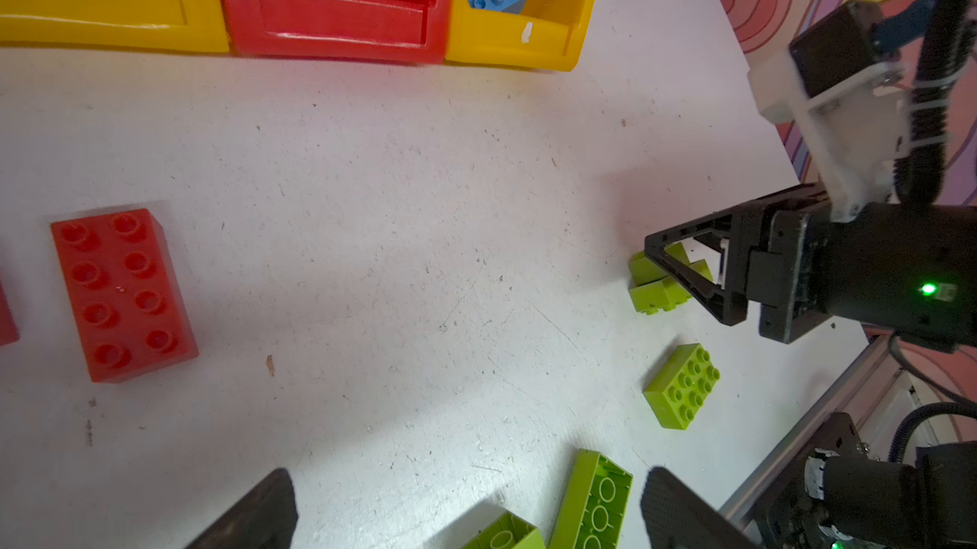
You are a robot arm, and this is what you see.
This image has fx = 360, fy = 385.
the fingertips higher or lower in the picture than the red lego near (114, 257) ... Lower
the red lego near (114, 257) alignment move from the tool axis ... Left: 5.8 inches, then up: 1.2 inches
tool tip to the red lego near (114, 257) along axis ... 3.2 inches
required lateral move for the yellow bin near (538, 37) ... Right
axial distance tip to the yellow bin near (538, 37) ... 9.8 inches
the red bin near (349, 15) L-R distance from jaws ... Left: 2.5 inches
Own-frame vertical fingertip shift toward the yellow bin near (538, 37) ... Up
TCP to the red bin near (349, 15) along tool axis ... 7.1 inches
